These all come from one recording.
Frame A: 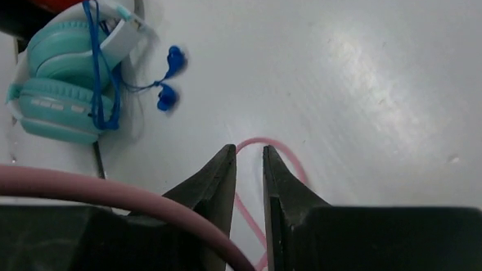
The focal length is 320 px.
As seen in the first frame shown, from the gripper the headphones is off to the left.
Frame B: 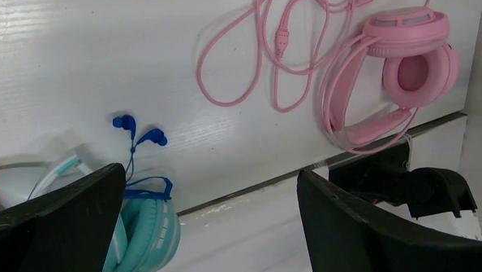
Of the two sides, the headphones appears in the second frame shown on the right.
